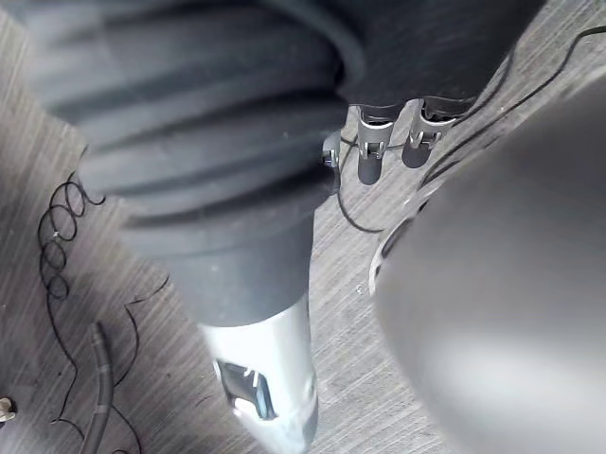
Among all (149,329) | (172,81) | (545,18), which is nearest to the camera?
(172,81)

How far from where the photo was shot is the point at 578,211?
0.346ft

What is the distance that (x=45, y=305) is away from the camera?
106.6 centimetres

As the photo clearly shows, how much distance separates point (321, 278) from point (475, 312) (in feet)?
1.828

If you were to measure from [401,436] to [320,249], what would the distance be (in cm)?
47.1

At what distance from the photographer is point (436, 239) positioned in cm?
15.2

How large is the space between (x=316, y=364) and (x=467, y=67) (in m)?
0.728

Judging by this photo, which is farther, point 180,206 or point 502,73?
point 502,73

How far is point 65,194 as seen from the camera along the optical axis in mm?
918

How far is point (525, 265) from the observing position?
0.107 metres

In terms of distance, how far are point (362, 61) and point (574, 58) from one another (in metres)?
0.648

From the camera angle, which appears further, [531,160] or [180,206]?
[531,160]

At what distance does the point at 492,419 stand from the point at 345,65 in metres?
0.123

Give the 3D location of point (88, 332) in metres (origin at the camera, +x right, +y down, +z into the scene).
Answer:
(-0.714, 0.324, 1.002)

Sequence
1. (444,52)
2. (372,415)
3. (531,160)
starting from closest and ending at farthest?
(444,52), (531,160), (372,415)

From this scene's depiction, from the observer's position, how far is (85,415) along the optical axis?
3.629ft

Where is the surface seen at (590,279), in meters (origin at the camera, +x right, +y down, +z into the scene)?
(0.094, 0.013, 0.090)

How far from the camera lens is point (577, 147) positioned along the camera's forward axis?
12.7 cm

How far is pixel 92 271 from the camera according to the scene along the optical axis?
3.075ft

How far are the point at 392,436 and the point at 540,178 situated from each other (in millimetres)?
740

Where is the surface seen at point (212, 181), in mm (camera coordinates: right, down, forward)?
(-12, -8, 42)

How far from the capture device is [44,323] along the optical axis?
109.0 cm

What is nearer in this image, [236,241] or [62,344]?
[236,241]
